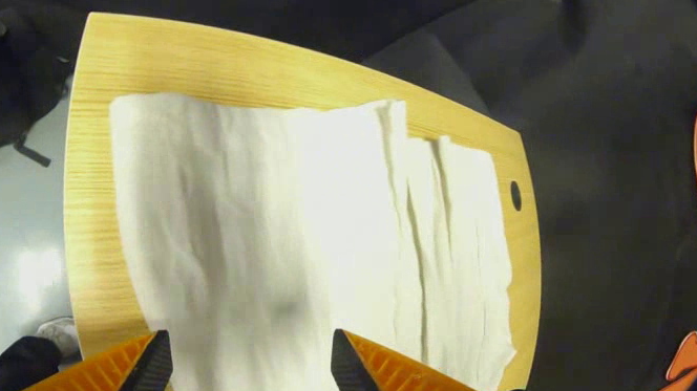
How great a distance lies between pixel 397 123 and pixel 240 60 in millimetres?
151

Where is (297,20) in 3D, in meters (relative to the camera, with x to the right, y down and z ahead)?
(-0.082, -0.419, 0.617)

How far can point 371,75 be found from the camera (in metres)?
0.328

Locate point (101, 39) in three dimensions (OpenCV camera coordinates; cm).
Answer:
(-14.9, -11.9, 15.0)

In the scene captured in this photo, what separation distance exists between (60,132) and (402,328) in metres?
0.928

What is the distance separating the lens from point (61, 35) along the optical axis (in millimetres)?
491

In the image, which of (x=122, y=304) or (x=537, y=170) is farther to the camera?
(x=537, y=170)

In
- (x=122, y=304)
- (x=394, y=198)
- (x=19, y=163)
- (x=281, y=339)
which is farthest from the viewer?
(x=19, y=163)

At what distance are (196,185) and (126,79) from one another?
0.296 ft

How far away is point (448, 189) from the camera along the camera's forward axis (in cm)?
36.7

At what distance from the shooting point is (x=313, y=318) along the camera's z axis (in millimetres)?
219

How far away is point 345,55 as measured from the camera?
75.3 cm

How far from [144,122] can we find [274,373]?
0.651 ft

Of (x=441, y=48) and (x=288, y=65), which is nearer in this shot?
(x=288, y=65)

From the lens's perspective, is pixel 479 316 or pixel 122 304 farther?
pixel 479 316

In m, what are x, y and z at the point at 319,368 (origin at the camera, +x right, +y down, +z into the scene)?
(-0.013, 0.140, 0.212)

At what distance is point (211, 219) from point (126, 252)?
55mm

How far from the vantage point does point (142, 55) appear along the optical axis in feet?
0.558

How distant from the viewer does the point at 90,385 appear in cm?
6.9

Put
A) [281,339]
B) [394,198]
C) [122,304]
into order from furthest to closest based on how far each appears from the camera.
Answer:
[394,198], [281,339], [122,304]

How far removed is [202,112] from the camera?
19.0 cm

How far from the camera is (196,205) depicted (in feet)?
0.583

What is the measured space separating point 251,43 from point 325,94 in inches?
3.12
